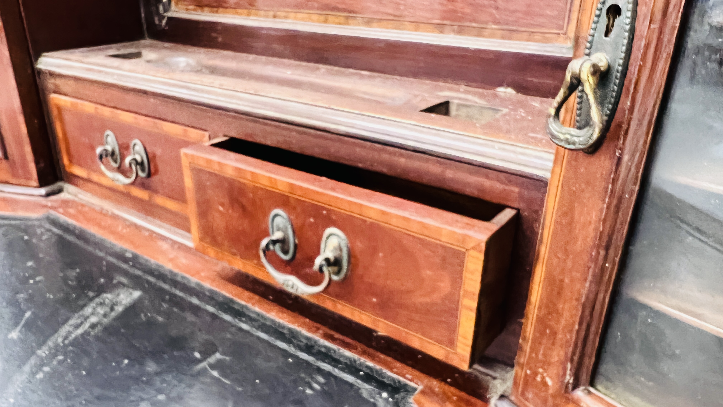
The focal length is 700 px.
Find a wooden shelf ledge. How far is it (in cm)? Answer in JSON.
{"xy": [327, 101], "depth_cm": 53.6}
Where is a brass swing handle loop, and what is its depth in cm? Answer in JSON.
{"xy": [570, 85], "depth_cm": 36.2}
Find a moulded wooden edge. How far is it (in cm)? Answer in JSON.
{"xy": [392, 27], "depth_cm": 65.7}
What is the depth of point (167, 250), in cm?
66.0
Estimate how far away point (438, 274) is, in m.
0.44
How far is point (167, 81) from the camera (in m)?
0.61
